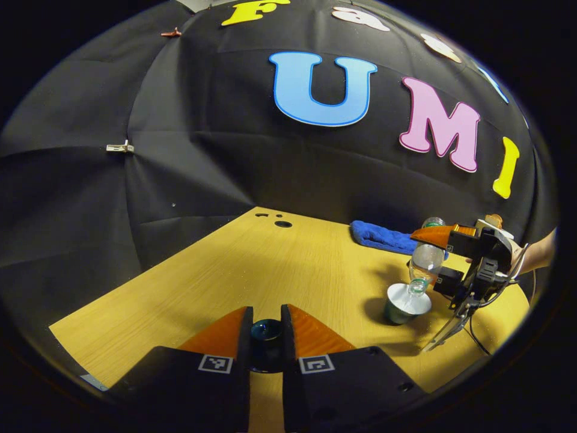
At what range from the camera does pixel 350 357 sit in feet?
0.209

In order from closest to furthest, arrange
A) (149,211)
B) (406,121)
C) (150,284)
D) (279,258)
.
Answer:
1. (150,284)
2. (279,258)
3. (406,121)
4. (149,211)

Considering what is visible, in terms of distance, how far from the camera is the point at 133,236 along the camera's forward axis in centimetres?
50.9

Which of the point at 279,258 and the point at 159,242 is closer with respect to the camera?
the point at 279,258

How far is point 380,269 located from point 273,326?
1.227ft

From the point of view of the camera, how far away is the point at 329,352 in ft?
0.243

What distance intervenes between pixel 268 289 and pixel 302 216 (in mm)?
451

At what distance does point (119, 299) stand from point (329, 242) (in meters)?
0.503

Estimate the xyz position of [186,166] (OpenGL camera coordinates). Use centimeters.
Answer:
(-36.0, 20.9, -59.7)

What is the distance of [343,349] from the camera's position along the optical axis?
0.249ft

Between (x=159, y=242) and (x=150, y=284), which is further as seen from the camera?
(x=159, y=242)

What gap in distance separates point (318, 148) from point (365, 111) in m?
0.209

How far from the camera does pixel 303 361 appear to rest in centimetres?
6.4

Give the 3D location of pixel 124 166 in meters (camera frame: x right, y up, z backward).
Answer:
(-0.513, 0.191, -0.427)

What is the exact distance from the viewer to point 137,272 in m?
0.521

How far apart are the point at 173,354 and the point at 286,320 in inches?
3.06

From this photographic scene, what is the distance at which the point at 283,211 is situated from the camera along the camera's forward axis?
710 millimetres

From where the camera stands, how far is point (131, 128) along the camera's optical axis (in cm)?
40.9

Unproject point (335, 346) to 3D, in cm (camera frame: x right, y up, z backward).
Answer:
(2.8, -7.8, -8.0)

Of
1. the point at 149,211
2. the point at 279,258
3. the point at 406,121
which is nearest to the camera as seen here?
the point at 279,258

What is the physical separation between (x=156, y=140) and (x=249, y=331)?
2.265 feet

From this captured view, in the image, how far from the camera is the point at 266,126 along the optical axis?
555 millimetres
